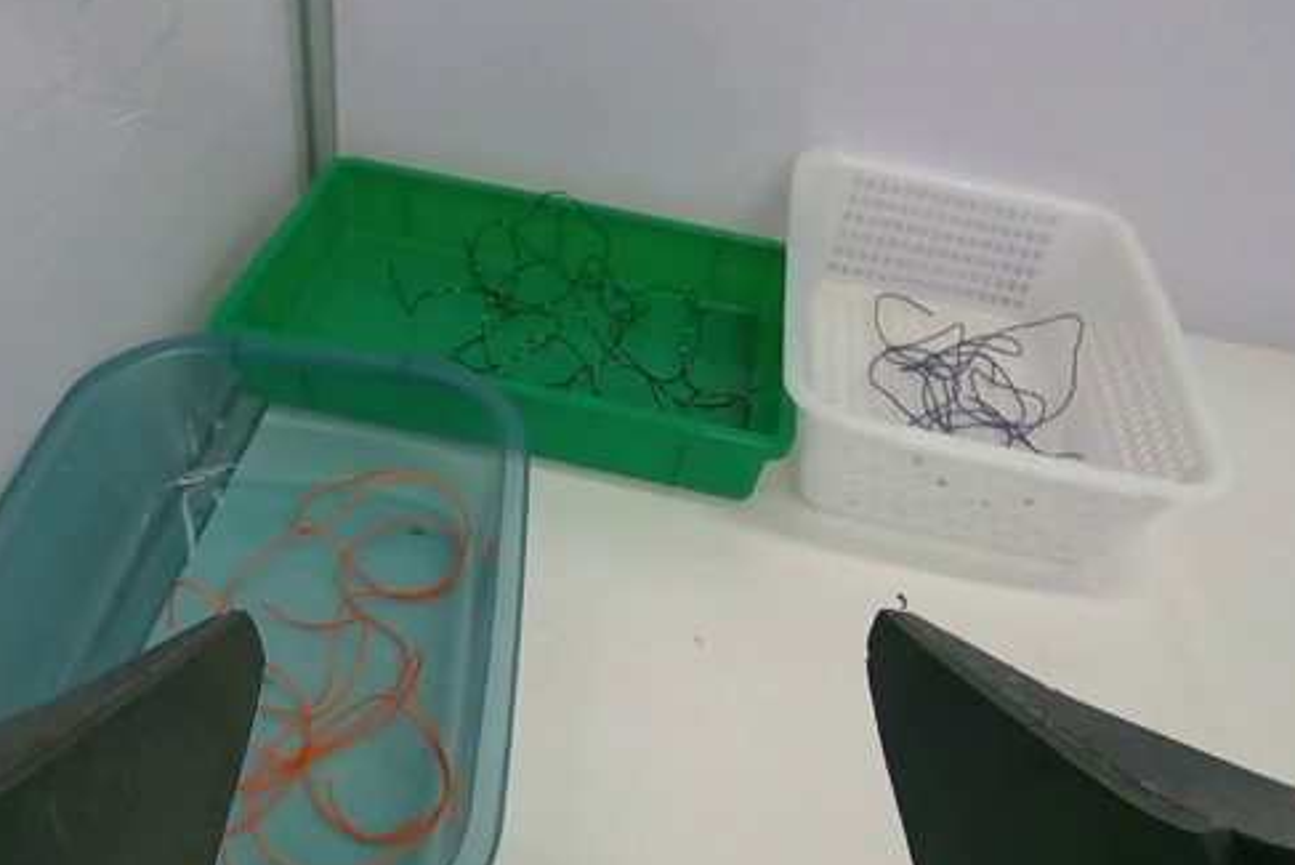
In this wrist-camera shot, is the white basket located at (x=995, y=254) to the right or the left of the green tray located at (x=362, y=272)? Return JSON. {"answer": "right"}
Hey, can you tell me if the white basket located at (x=995, y=254) is wider than 100mm? Return JSON. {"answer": true}
